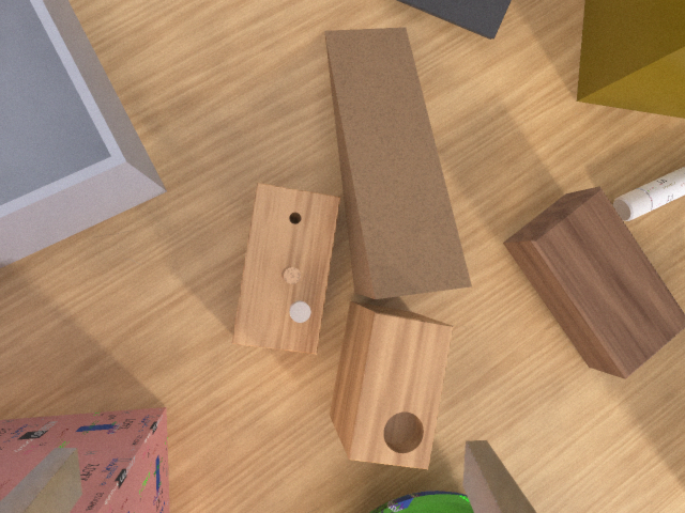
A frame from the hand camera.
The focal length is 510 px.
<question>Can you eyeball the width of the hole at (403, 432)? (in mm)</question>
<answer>18</answer>
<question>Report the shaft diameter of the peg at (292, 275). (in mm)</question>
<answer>7</answer>
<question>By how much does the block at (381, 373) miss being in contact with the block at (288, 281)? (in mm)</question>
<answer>16</answer>
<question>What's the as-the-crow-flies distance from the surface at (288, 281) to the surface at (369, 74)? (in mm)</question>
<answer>124</answer>
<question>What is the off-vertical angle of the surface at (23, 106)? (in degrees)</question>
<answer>90</answer>
